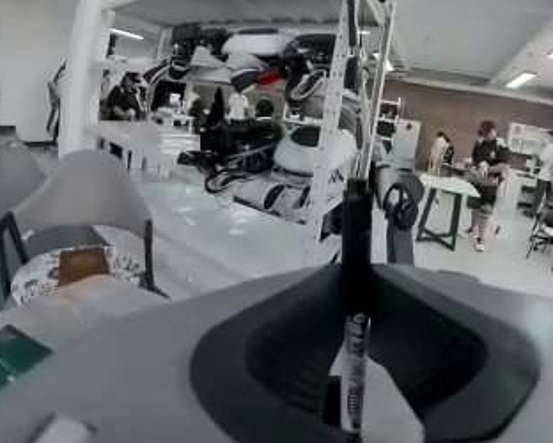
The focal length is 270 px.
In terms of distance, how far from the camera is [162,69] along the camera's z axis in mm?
1114

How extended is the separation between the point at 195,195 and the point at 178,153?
73.5cm

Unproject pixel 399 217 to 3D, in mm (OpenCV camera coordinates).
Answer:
(442, 1, 922)

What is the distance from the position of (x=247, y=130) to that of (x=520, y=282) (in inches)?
119.39

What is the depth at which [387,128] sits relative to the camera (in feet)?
14.291

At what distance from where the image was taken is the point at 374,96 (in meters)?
1.192

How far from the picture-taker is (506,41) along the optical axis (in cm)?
229.3

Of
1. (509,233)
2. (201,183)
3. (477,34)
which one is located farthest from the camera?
(509,233)

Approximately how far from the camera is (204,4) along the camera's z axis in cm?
124.6

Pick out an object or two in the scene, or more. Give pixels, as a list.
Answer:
- black marker [351,344]

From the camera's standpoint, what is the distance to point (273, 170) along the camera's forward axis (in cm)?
111.8

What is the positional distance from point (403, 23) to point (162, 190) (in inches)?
149.63

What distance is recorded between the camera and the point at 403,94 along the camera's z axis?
4205mm

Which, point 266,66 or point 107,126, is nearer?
point 266,66

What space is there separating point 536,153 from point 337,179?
5.246 m

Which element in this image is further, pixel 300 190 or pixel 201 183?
pixel 201 183

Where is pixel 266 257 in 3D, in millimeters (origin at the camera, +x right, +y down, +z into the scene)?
(-48, 175, 1364)

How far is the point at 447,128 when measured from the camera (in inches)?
159.00
